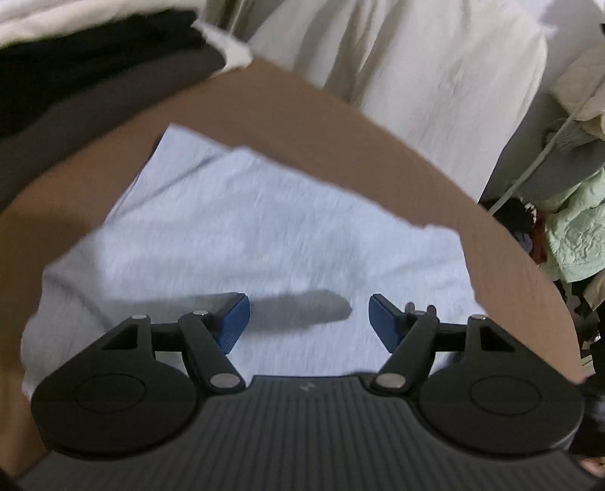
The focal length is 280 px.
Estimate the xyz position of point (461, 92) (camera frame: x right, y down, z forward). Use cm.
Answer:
(43.9, -44.7, 61.9)

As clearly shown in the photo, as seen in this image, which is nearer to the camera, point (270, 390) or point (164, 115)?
point (270, 390)

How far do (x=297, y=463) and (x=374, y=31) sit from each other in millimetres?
847

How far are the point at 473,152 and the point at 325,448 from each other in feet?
2.99

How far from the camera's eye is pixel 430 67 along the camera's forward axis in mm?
577

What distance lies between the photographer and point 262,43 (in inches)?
28.83

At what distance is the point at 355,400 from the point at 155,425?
1.80 inches

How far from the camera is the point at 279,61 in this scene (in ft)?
2.42

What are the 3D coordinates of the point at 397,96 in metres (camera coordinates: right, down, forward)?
(0.236, -0.397, 0.627)

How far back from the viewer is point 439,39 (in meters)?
0.53

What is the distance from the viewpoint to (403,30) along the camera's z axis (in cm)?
54.0

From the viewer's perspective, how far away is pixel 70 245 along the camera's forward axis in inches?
5.91

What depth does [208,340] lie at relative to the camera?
8.2 centimetres

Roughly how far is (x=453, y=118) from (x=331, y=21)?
45.9 centimetres

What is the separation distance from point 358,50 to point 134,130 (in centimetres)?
64.9

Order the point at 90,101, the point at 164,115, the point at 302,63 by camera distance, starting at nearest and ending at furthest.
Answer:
the point at 90,101 → the point at 164,115 → the point at 302,63

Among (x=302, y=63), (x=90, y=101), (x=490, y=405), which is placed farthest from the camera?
(x=302, y=63)

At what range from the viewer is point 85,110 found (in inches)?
7.51

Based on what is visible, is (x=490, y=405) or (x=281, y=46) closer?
(x=490, y=405)

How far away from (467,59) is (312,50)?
460mm

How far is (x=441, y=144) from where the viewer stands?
0.70 metres

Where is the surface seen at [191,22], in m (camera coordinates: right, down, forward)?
(-0.165, -0.328, 0.280)

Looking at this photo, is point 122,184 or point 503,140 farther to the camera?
point 503,140
